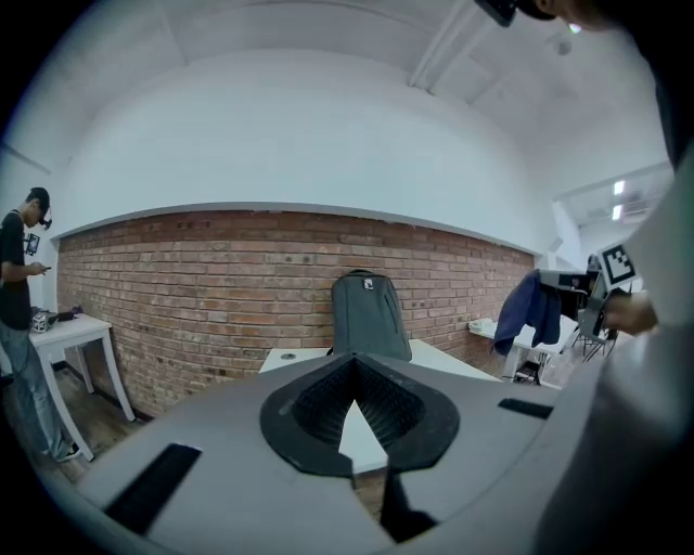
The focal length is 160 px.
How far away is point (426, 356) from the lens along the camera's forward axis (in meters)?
0.661

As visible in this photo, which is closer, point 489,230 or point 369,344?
point 369,344

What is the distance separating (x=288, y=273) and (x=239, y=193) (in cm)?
42.7

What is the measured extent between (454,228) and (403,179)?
1.371 ft

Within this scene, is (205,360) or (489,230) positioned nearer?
(205,360)

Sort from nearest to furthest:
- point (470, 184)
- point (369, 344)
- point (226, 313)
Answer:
point (369, 344)
point (226, 313)
point (470, 184)

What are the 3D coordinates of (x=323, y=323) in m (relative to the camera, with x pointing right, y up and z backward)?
(-0.124, -0.235, -0.779)

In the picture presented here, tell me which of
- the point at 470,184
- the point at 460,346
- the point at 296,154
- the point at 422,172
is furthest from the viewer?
the point at 460,346

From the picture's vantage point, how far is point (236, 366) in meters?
0.669

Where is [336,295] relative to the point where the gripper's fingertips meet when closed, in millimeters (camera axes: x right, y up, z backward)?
(-58, -27, -559)

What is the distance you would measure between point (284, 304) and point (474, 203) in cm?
128.5

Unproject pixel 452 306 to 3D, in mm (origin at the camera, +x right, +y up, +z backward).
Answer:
(684, -200, -960)

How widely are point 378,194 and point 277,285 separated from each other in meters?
0.646

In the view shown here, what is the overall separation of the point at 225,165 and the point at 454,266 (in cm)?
141.5

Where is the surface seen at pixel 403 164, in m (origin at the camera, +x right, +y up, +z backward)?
(0.291, 0.592, -0.739)

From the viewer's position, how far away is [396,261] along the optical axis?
0.881 meters

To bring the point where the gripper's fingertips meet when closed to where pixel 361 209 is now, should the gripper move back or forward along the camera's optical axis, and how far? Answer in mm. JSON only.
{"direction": "forward", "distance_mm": 593}

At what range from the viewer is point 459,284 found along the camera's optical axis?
979 mm

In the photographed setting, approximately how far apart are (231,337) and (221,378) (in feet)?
0.846

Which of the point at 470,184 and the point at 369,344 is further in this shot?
the point at 470,184

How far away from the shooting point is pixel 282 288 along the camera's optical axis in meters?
0.744

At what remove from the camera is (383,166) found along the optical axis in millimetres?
714

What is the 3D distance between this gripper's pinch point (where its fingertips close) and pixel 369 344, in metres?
0.469

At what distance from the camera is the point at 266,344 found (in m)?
0.712

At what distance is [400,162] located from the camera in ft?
2.412

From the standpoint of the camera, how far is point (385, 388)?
0.075 m

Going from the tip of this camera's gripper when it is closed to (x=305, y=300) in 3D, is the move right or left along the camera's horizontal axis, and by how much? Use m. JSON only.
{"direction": "left", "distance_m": 0.218}
